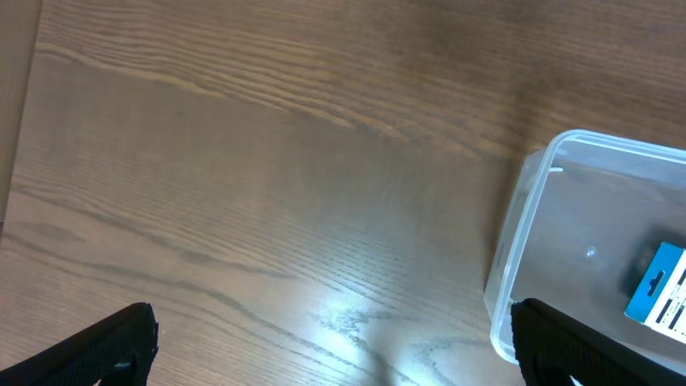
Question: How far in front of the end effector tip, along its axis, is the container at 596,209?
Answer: about 230 mm

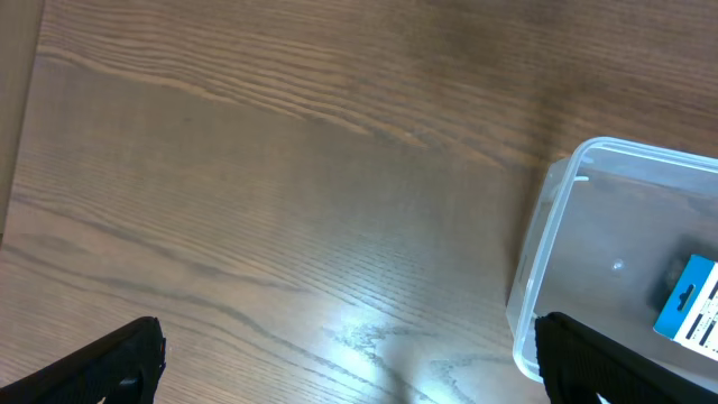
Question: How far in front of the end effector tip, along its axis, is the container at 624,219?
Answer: about 231 mm

